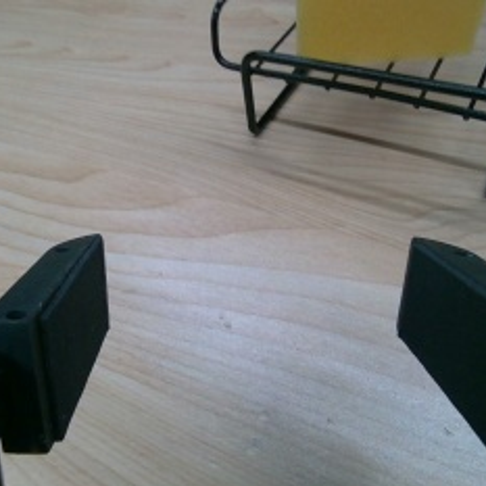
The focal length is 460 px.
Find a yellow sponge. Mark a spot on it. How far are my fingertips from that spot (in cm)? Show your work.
Where the fingertips would meet: pixel (252, 276), depth: about 11.2 cm
Yellow sponge: pixel (353, 32), depth: about 17.7 cm
Forward = object depth - fingertip depth = 17.7 - 11.2 = 6.5 cm
Right of the fingertips: about 4.5 cm
Down from the fingertips: about -9.2 cm
Total distance = sqrt(forward^2 + right^2 + down^2) = sqrt(6.5^2 + 4.5^2 + (-9.2)^2) = 12.1 cm
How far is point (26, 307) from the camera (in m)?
0.070
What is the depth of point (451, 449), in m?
0.128
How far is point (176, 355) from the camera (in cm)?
15.7
